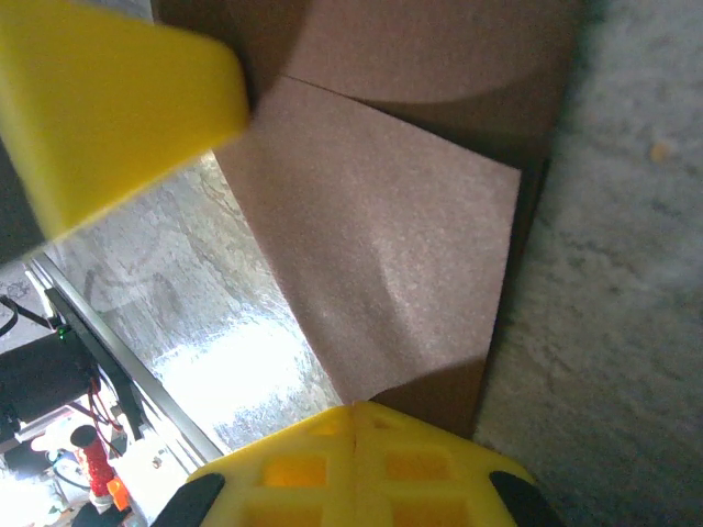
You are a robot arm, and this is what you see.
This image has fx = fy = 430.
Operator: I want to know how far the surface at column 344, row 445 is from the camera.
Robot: Looks like 7.2 centimeters.
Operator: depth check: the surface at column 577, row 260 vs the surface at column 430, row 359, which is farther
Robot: The more distant is the surface at column 430, row 359.
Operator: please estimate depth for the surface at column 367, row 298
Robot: Close to 7.5 centimeters.
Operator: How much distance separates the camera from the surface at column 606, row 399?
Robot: Somewhere near 5.2 centimeters.
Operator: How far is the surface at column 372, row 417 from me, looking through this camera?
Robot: That's 8.2 centimeters.
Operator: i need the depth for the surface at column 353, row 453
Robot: The surface at column 353, row 453 sits about 6.9 centimeters away.
